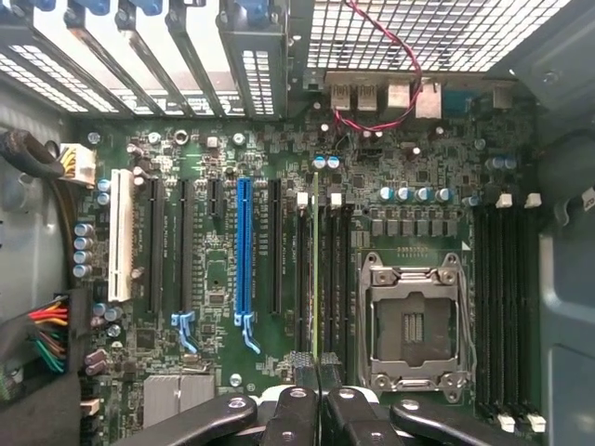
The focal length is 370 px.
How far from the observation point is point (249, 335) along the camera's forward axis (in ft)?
0.790

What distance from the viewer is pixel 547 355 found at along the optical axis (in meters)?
0.249

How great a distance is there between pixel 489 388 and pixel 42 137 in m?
0.338

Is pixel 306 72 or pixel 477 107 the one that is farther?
pixel 477 107

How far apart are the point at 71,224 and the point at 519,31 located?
0.288m

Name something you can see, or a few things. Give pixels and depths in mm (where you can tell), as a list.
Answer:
- CPU socket [412,321]: 251 mm
- ram [315,261]

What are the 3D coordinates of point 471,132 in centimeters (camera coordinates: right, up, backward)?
(12.6, 6.8, -26.1)

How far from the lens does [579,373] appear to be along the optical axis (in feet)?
0.735

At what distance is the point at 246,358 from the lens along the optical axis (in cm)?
24.9

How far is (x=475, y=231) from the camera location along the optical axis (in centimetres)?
25.7

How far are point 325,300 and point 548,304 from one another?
6.11 inches

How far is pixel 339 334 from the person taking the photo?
0.816ft

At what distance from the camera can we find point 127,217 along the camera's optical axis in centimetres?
24.3

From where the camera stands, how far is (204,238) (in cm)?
25.2

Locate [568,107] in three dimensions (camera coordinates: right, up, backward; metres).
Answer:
(0.155, 0.069, -0.206)

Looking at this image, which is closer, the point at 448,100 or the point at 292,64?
the point at 292,64

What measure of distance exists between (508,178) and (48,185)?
1.018 feet
